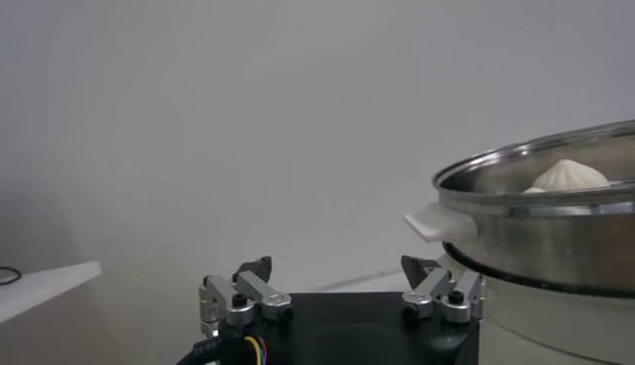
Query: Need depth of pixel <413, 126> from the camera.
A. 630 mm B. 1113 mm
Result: A
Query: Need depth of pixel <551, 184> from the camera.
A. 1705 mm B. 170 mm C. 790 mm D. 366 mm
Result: D
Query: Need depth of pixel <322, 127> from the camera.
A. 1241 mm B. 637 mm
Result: B
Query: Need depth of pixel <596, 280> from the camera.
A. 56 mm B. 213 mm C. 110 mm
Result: B
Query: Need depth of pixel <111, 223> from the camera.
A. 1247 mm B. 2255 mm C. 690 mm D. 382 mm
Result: C
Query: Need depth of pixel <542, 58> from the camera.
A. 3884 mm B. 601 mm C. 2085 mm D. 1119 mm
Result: B
